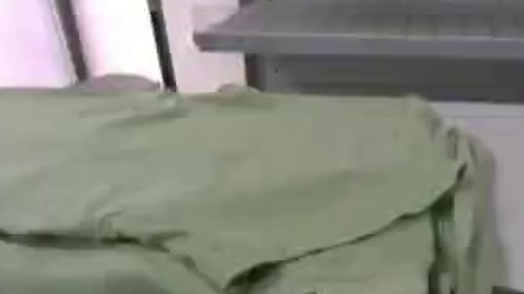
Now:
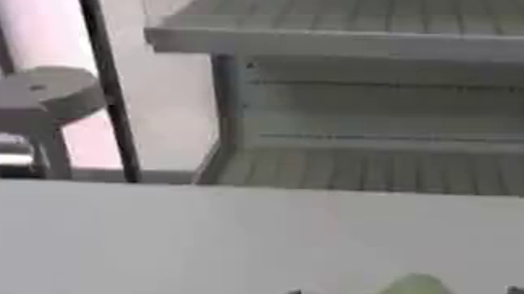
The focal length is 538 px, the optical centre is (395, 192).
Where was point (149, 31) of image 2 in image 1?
[197, 35]
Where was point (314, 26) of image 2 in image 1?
[321, 31]
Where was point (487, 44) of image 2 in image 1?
[452, 43]
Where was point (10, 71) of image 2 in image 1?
[84, 78]
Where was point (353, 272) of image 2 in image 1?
[296, 122]
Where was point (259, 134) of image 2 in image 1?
hidden
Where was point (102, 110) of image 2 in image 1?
hidden
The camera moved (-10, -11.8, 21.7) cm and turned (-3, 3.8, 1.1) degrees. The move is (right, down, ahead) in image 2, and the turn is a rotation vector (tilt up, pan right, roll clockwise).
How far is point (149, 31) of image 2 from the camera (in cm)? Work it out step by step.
Match in image 1: (197, 35)
Lens distortion: small
Without the rotation = (197, 35) rotated by (3, -3.8, -1.1) degrees = (148, 3)
Disparity in y = 3 - 31 = -28 px
Pixels from centre = 3 - 192 = -189 px
Depth = (focal length * move down - pixels from centre * move ahead) / disparity = (538 * (-11.8) - (-189) * 21.7) / (-28) = (-6348.4 - (-4101.3)) / (-28) = -2247.1 / (-28) = 80.3 cm
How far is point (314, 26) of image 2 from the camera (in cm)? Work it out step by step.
Match in image 1: (321, 31)
Lens distortion: small
Without the rotation = (321, 31) rotated by (3, -3.8, -1.1) degrees = (279, 0)
Disparity in x = 279 - 314 = -35 px
Pixels from centre = 279 - 395 = -116 px
Depth = (focal length * move right - pixels from centre * move ahead) / disparity = (538 * (-10) - (-116) * 21.7) / (-35) = (-5380 - (-2517.2)) / (-35) = -2862.8 / (-35) = 81.8 cm
